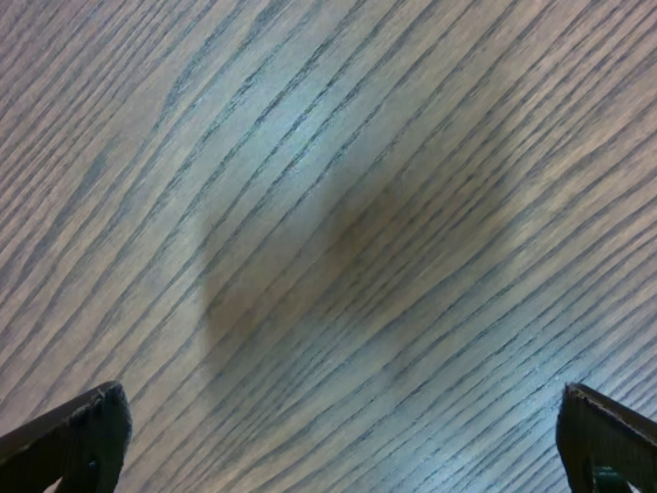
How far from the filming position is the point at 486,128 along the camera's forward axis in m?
0.16

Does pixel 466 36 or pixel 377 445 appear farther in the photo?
pixel 377 445

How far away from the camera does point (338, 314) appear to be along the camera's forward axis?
0.566 feet

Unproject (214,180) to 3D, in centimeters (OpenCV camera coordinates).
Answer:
(-4.3, -2.5, 16.7)

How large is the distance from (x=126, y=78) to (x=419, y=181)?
114 millimetres

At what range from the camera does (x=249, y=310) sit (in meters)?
0.17

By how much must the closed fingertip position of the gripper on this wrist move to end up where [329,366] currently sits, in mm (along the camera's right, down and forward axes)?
(-2, 13, 81)

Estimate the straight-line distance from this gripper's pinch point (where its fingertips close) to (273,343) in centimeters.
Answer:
8.4

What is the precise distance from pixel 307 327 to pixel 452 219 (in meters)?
0.07

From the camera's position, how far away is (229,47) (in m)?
0.16

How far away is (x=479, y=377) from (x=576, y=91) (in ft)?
0.37

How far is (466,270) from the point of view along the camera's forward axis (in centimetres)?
16.7

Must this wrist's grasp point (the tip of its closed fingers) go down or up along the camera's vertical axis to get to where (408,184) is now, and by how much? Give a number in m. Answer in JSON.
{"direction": "up", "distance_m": 0.057}

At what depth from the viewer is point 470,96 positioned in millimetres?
158

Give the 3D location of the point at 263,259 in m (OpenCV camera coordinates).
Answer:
(-0.025, 0.005, 0.171)

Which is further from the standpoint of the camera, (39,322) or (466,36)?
(39,322)

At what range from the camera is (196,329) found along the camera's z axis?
177mm

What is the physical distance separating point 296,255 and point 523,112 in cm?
9.8

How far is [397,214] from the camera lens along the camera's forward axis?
16.6 cm

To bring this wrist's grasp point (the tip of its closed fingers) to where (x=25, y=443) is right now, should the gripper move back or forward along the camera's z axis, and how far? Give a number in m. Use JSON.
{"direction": "back", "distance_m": 0.028}

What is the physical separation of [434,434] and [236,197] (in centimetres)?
12.3

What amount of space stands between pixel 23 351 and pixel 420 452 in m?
0.17

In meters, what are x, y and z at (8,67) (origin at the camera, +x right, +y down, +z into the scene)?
(-0.118, -0.066, 0.165)

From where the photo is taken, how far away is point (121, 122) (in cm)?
16.6

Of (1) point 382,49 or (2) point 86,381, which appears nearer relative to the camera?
(1) point 382,49
